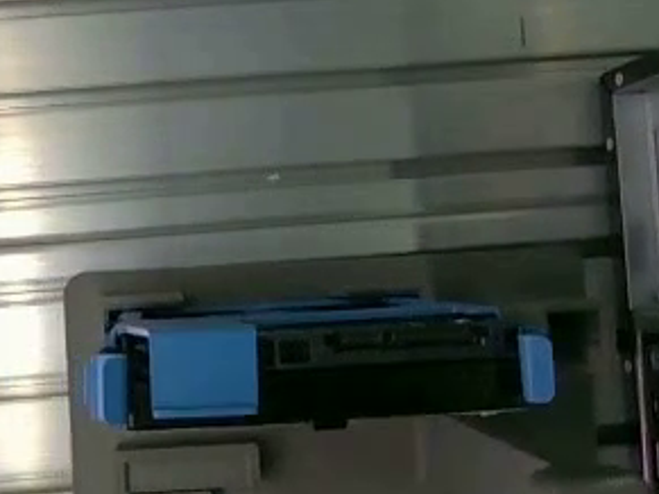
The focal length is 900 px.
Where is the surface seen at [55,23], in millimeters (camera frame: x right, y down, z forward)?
(-116, -95, 367)

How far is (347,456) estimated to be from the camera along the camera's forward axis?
0.378 metres

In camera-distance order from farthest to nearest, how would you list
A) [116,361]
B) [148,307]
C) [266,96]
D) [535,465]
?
[266,96]
[148,307]
[535,465]
[116,361]

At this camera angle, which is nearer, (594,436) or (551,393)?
(551,393)

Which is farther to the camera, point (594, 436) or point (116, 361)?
point (594, 436)

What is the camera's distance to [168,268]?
0.371 m

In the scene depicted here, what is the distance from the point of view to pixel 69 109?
0.367 m

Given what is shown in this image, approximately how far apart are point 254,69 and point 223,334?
191 millimetres

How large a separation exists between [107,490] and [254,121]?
165mm

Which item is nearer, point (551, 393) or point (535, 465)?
point (551, 393)

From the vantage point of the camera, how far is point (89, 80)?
1.211ft

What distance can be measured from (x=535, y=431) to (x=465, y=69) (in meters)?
0.156

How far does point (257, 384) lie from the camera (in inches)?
8.69

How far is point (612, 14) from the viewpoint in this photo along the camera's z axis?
41.5 centimetres

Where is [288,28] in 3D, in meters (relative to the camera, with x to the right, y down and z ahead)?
(-0.018, -0.094, 0.387)

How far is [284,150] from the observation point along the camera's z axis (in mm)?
385

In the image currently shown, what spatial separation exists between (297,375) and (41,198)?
187 mm

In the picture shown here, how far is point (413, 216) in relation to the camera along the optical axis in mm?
395

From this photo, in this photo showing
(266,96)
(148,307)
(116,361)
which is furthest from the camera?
(266,96)

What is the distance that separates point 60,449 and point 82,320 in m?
0.056

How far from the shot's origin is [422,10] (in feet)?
1.306

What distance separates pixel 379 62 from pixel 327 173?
2.09 inches

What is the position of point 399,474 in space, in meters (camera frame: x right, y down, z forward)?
(0.028, 0.094, 0.383)
